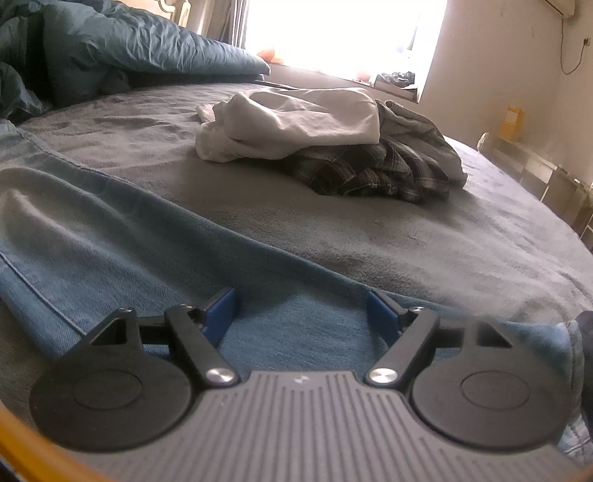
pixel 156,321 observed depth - 8.5 cm.
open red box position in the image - Can't see any open red box.
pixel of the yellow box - 512,122
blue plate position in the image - No blue plate in this image.
